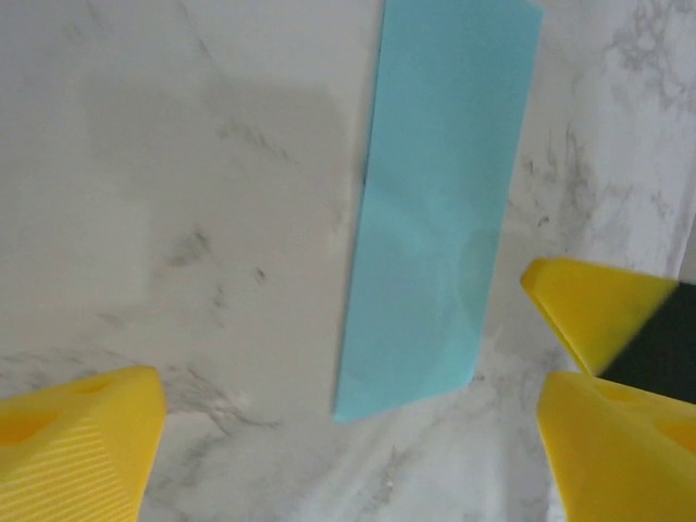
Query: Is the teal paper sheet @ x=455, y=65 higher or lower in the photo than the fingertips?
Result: higher
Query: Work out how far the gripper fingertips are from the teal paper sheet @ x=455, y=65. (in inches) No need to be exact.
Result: approximately 6in
